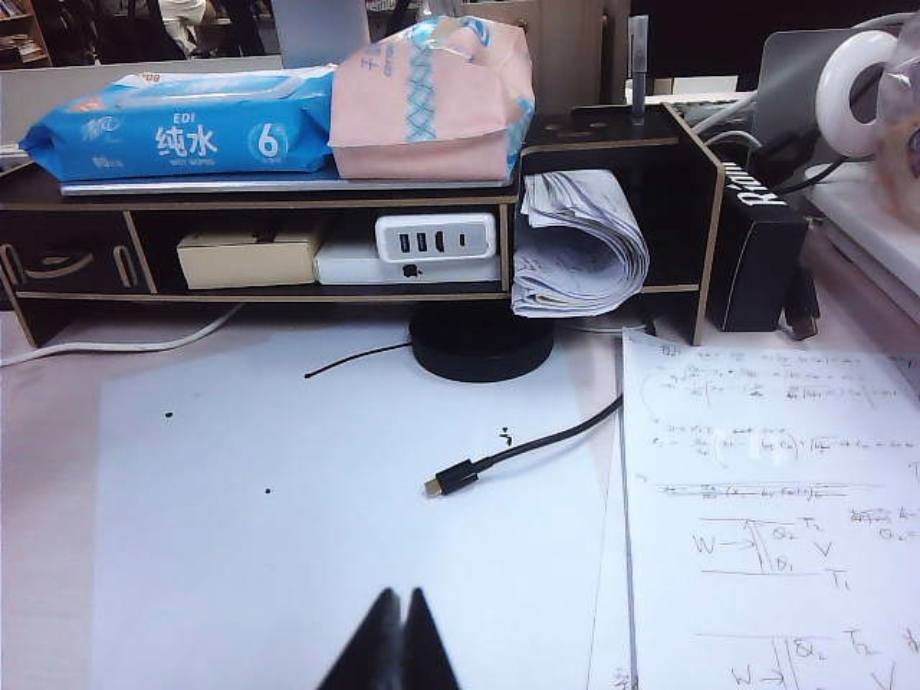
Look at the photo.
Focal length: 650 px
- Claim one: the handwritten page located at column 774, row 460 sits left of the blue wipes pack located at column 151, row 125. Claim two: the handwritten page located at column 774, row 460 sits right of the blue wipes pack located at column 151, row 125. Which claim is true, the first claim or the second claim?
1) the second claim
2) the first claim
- 1
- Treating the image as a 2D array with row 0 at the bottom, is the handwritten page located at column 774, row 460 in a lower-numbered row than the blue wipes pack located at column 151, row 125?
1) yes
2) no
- 1
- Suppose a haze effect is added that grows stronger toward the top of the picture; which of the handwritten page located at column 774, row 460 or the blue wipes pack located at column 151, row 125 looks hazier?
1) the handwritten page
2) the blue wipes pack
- 2
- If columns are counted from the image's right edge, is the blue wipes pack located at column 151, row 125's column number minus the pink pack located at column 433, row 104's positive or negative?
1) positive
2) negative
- 1
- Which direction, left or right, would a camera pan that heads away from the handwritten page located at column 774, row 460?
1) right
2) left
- 2
